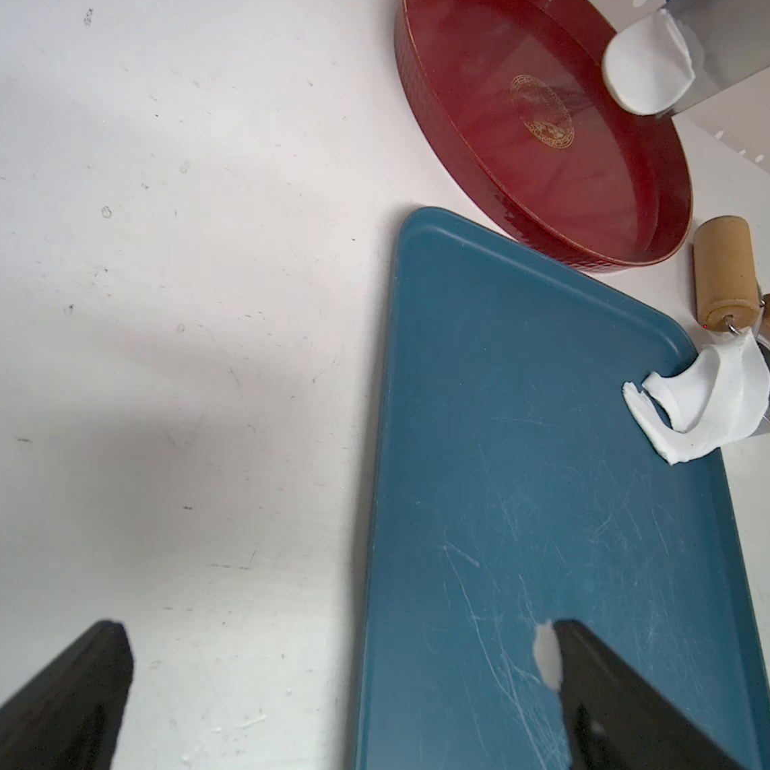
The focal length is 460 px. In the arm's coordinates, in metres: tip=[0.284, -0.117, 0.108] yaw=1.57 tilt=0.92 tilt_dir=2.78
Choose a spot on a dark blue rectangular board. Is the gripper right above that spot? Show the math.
Dark blue rectangular board: pixel (537, 520)
Where the gripper would land: (237, 607)
Error right in the image ≈ 0.155 m
Error up in the image ≈ 0.035 m
Image right, in the arm's axes = (cos(yaw), sin(yaw)) = (cos(1.57), sin(1.57)) = (0.001, 1.000)
Image up, in the arm's axes = (-sin(yaw), cos(yaw)) = (-1.000, 0.001)
Move = error right · image right + error up · image up = 0.155 · (0.001, 1.000) + 0.035 · (-1.000, 0.001) = (-0.035, 0.155) m
Goal = tip + move = (0.284, -0.117) + (-0.035, 0.155) = (0.249, 0.038) m
Length of the move = √((-0.035)² + 0.155²) = 0.159 m
Lined up (within 0.02 m)? 0.159 ≥ 0.02, so no
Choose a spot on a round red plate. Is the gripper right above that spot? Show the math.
Round red plate: pixel (573, 172)
Where the gripper would land: (237, 607)
Error right in the image ≈ 0.253 m
Error up in the image ≈ 0.298 m
Image right, in the arm's axes = (cos(yaw), sin(yaw)) = (cos(1.57), sin(1.57)) = (0.001, 1.000)
Image up, in the arm's axes = (-sin(yaw), cos(yaw)) = (-1.000, 0.001)
Move = error right · image right + error up · image up = 0.253 · (0.001, 1.000) + 0.298 · (-1.000, 0.001) = (-0.298, 0.253) m
Goal = tip + move = (0.284, -0.117) + (-0.298, 0.253) = (-0.014, 0.136) m
Length of the move = √((-0.298)² + 0.253²) = 0.391 m
Lined up (within 0.02 m)? 0.391 ≥ 0.02, so no
